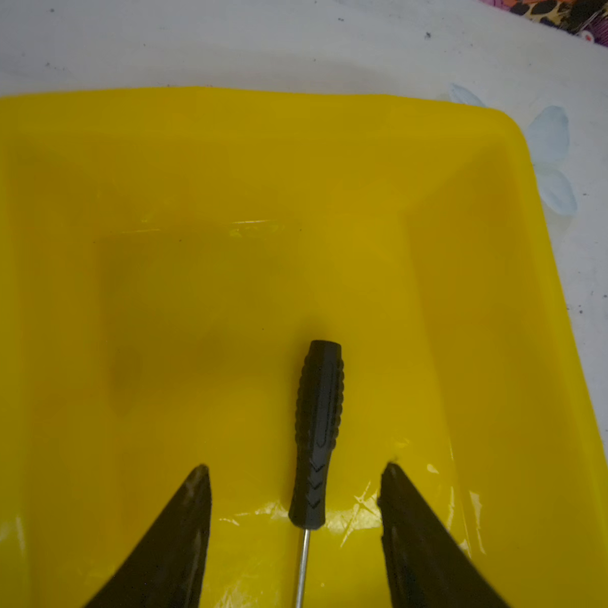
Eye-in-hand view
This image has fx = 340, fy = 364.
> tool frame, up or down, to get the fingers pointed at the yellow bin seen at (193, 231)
up
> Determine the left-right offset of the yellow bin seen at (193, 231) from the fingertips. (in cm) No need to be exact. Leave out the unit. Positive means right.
-5
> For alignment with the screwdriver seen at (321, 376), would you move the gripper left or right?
right
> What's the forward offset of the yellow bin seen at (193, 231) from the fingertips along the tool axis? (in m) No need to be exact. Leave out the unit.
0.10
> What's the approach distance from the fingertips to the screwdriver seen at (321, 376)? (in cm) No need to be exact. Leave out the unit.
6
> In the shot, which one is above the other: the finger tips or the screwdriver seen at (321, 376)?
the screwdriver seen at (321, 376)
